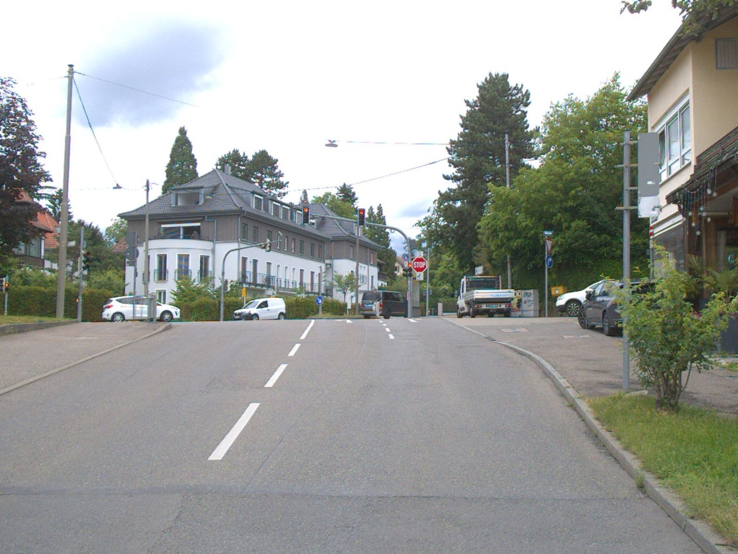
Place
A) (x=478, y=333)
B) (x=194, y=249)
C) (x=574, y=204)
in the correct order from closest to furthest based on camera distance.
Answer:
(x=478, y=333) < (x=574, y=204) < (x=194, y=249)

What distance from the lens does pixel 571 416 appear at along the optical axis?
8.84 m

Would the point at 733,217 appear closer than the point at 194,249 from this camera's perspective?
Yes

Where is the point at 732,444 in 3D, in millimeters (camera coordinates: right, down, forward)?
(2891, 1272, 5992)

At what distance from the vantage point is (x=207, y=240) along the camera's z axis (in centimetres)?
7232

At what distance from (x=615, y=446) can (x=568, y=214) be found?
3146 cm

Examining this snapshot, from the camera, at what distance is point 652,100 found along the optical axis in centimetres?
2391

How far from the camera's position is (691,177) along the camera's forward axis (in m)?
20.2

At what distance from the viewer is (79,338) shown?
2135 centimetres

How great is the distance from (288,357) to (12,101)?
606 inches

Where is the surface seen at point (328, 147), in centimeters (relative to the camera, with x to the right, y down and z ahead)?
(-170, -525, 3254)

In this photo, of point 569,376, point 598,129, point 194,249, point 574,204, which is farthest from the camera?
point 194,249

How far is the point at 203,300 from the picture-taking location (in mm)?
60259

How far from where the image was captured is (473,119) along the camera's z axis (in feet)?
182

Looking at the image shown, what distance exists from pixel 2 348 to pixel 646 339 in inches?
609

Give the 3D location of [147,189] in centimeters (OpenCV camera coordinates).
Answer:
(-1588, -598, 5564)

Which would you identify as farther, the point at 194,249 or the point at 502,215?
the point at 194,249

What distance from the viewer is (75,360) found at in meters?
16.0

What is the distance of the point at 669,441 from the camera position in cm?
644

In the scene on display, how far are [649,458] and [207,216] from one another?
68468mm

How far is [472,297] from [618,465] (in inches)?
1307

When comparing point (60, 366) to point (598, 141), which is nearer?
point (60, 366)

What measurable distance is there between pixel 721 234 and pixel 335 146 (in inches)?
682
